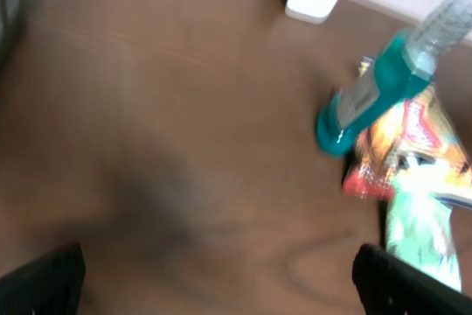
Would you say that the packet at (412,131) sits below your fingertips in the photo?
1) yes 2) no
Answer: 2
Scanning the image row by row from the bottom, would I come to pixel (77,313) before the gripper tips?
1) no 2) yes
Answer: 2
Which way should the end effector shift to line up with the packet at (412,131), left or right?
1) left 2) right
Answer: 2
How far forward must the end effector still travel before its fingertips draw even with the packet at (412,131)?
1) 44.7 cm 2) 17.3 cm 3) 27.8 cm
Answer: 3
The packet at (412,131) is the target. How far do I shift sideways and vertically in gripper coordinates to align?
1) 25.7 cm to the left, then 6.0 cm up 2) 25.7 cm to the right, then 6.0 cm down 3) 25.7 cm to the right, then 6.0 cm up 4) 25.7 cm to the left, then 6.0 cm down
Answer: 2
